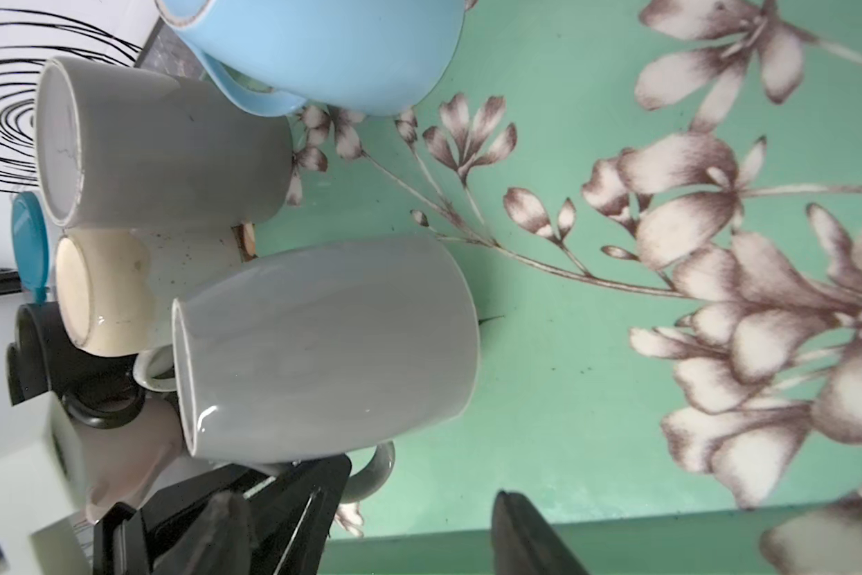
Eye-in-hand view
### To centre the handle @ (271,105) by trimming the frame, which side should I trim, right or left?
right

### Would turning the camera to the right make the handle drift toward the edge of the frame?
yes

